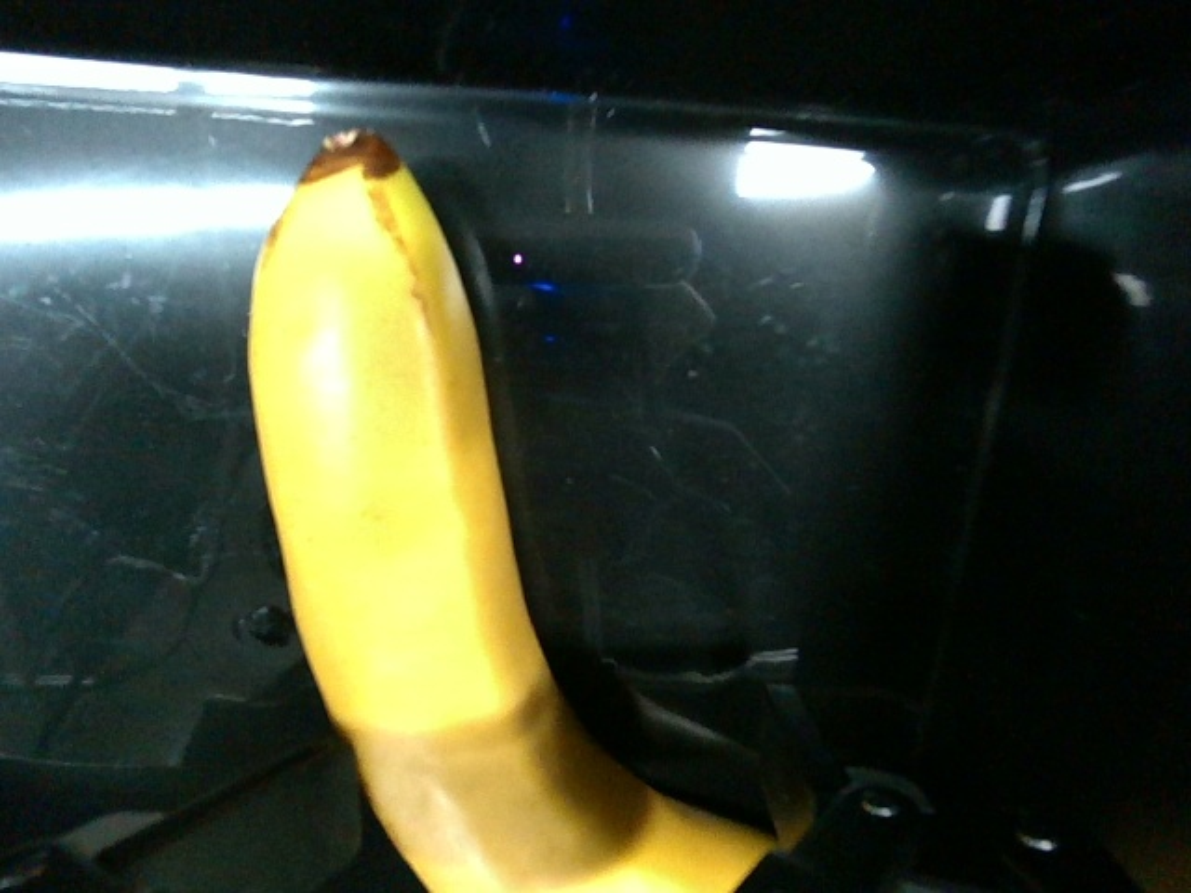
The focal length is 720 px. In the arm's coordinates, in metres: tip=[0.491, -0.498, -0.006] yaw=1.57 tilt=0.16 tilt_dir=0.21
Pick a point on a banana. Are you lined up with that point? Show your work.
Banana: at (401, 559)
Spot straight below the gripper: (556, 727)
Offset right in the picture ~ -0.021 m
Offset up in the picture ~ 0.057 m
Picture right, in the arm's axes = (cos(yaw), sin(yaw)) = (cos(1.57), sin(1.57)) = (0.001, 1.000)
Picture up, in the arm's axes = (-sin(yaw), cos(yaw)) = (-1.000, 0.001)
Move = offset right * picture right + offset up * picture up = -0.021 * (0.001, 1.000) + 0.057 * (-1.000, 0.001) = (-0.057, -0.021) m
New position = tip + move = (0.491, -0.498) + (-0.057, -0.021) = (0.434, -0.519) m
Length of the move = sqrt((-0.057)**2 + (-0.021)**2) = 0.061 m
Lined up (within 0.02 m)? 0.061 >= 0.02, so no
